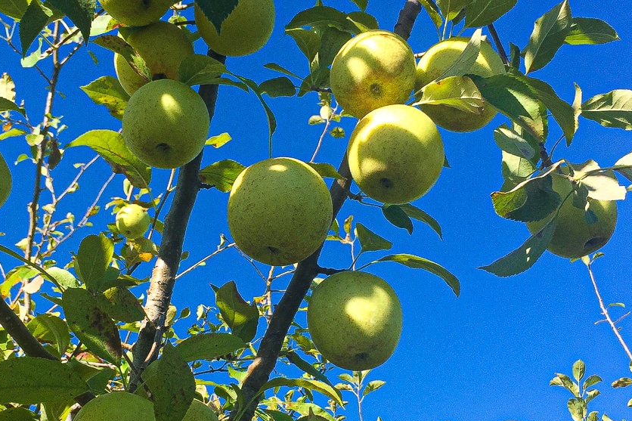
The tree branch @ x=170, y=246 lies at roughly 0.63 m from the camera.
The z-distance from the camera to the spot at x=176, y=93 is 0.59 m.
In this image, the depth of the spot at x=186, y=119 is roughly 0.59 m.
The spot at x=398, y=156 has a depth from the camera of 0.57 m.
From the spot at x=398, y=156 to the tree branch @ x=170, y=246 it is 0.20 m.
